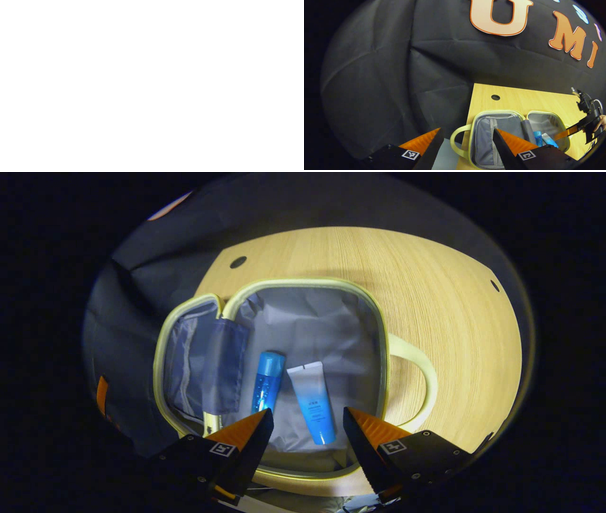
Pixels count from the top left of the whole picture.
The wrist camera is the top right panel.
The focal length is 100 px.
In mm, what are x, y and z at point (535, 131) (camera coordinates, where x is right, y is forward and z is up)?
(372, 313, -254)

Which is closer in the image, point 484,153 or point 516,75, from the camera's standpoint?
point 484,153

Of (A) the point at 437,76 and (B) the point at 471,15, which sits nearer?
(B) the point at 471,15

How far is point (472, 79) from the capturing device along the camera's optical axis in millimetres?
661

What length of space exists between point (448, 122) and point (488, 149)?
0.603m

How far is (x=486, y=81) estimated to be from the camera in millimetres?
655

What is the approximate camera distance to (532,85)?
541 mm

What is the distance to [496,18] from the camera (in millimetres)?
365

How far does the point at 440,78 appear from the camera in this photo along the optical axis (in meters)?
0.651

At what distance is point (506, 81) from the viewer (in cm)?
59.3

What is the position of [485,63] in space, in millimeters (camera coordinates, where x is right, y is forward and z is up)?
(175, 549, 145)

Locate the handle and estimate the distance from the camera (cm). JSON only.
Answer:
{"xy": [452, 141], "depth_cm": 30.0}

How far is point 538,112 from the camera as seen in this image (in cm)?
34.6

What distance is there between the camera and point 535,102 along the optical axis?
499 millimetres

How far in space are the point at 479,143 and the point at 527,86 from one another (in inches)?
21.66

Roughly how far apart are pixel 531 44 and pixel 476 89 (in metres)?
0.473

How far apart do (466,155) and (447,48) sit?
567 mm
